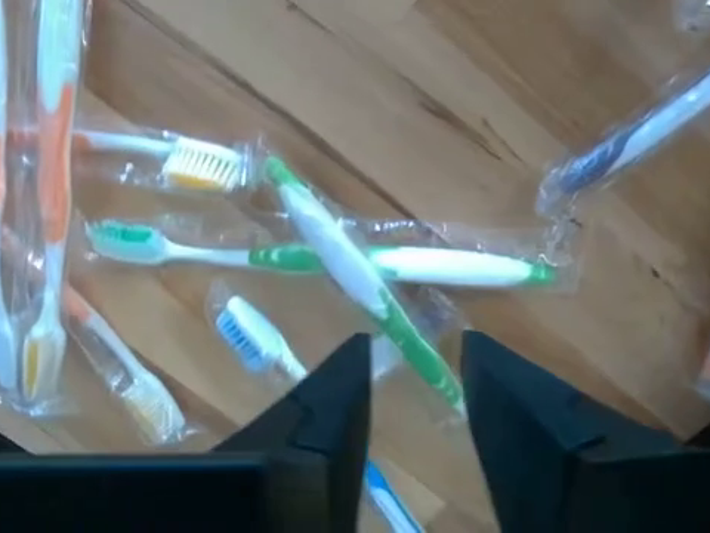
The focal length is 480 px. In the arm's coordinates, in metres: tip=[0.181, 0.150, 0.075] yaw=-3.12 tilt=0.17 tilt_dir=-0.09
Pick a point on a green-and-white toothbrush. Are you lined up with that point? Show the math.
Green-and-white toothbrush: at (369, 289)
Going straight down, the gripper lands at: (440, 248)
Gap right in the picture ≈ -0.025 m
Gap up in the picture ≈ -0.014 m
Picture right, in the arm's axes = (cos(yaw), sin(yaw)) = (cos(-3.12), sin(-3.12)) = (-1.000, -0.022)
Picture up, in the arm's axes = (-sin(yaw), cos(yaw)) = (0.022, -1.000)
Move = gap right × picture right + gap up × picture up = -0.025 × (-1.000, -0.022) + (-0.014) × (0.022, -1.000) = (0.025, 0.015) m
New position = tip + move = (0.181, 0.150) + (0.025, 0.015) = (0.206, 0.165) m
Distance to move = √(0.025² + 0.015²) = 0.029 m
Lined up (within 0.02 m)? 0.029 ≥ 0.02, so no
